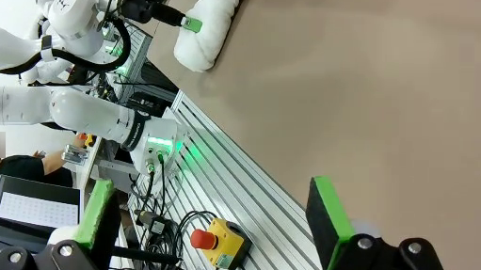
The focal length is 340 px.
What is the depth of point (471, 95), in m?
0.239
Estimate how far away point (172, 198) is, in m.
0.944
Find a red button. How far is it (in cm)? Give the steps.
Pixel: (202, 240)
Endpoints: (191, 237), (216, 242)
Size in pixels = sqrt((216 - 191)**2 + (242 - 237)**2) = 25 px
Actual size ~ 4.8 cm
Depth = focal length * actual size / size in pixels = 340 * 4.8 / 25 = 65.3 cm
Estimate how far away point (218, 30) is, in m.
0.654
